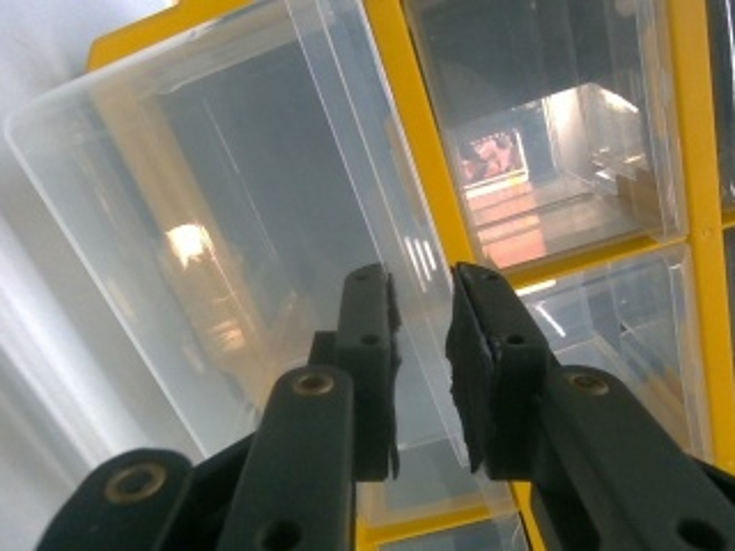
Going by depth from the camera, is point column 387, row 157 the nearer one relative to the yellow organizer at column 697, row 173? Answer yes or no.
yes
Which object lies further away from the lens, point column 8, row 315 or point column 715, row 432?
point column 715, row 432
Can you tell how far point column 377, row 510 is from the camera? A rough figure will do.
about 265 mm
